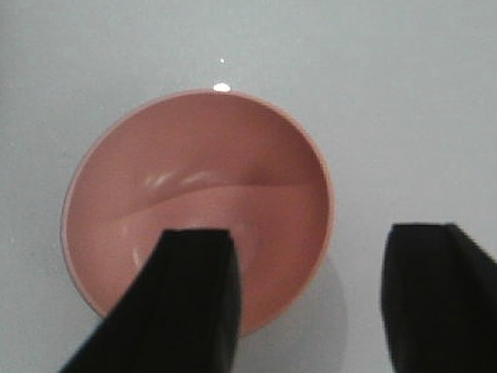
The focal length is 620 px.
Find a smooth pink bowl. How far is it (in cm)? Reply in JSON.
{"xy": [202, 158], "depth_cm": 36.1}
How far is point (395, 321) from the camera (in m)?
0.10
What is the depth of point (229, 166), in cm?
36.4
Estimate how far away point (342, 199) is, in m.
0.38
